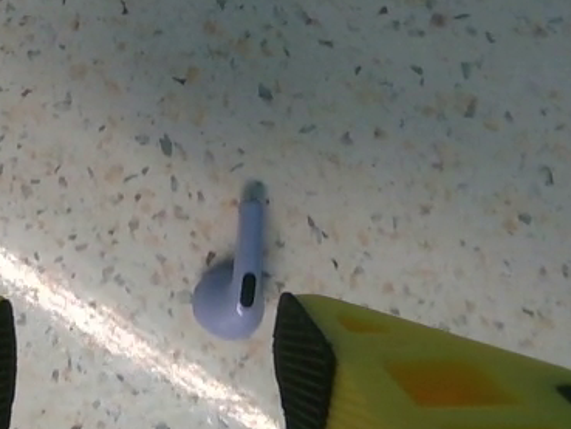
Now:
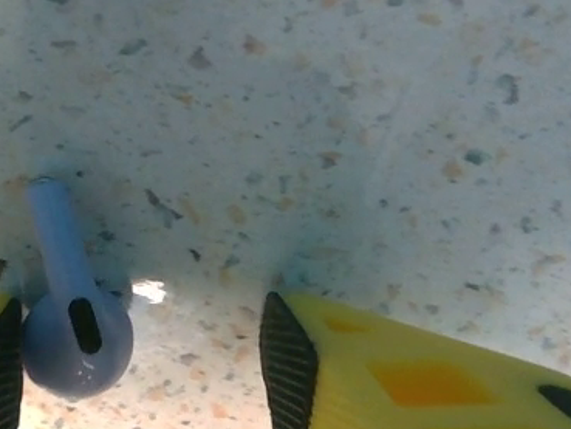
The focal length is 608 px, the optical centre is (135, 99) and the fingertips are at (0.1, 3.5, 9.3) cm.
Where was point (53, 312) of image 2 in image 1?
[230, 283]
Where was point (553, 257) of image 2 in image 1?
out of view
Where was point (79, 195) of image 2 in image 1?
[266, 215]
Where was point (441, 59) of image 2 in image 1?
[500, 152]
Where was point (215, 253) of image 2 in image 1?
[348, 264]
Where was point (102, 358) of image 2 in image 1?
[252, 311]
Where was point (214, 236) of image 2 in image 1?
[348, 252]
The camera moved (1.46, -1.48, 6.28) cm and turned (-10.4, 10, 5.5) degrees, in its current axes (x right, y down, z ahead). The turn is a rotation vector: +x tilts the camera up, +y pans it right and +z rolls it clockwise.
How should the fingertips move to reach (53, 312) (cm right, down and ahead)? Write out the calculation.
Match in image 1: (230, 283)
Lens distortion: small
Without the rotation = (230, 283) rotated by (10.4, -10, -5.5) degrees = (133, 161)
Parallax in y = 161 - 312 = -151 px
Pixels from centre = 161 - 99 = 62 px
Depth = (focal length * move down - pixels from centre * move ahead) / parallax = (608 * (-1.48) - 62 * 6.28) / (-151) = (-899.84 - 389.36) / (-151) = -1289.2 / (-151) = 8.5 cm
Right of the camera = (x - centre x) * depth / focal length = (53 - 135) * 8.5 / 608 = -1.1 cm
Down from the camera = (y - centre y) * depth / focal length = (312 - 99) * 8.5 / 608 = 3.0 cm
Offset = (right, down, depth) - fingertips = (-1.1, 3.0, 8.5) - (0.1, 3.5, 9.3) = (-1.2, -0.5, -0.8) cm
If I closed now, would that point be between the fingertips? yes
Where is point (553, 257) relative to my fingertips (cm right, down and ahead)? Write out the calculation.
Match in image 1: out of view, so can't triangulate
Estimated depth ≈ 9.2 cm
Right of the camera = (x - centre x) * depth / focal length = (553 - 135) * 9.2 / 608 = 6.3 cm
Down from the camera = (y - centre y) * depth / focal length = (257 - 99) * 9.2 / 608 = 2.4 cm
Offset = (right, down, depth) - fingertips = (6.3, 2.4, 9.2) - (0.1, 3.5, 9.3) = (6.2, -1.1, -0.1) cm
If I closed now, would that point be between the fingertips? no
